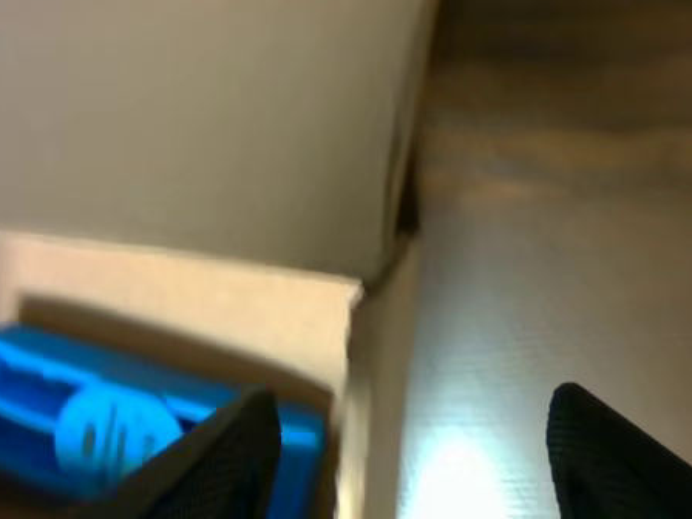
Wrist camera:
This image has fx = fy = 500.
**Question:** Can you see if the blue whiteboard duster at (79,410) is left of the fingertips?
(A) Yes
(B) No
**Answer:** A

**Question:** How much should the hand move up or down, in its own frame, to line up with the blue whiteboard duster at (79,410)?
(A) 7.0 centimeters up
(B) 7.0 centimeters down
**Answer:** B

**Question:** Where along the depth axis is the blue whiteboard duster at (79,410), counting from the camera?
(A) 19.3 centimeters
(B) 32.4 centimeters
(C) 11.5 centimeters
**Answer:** A

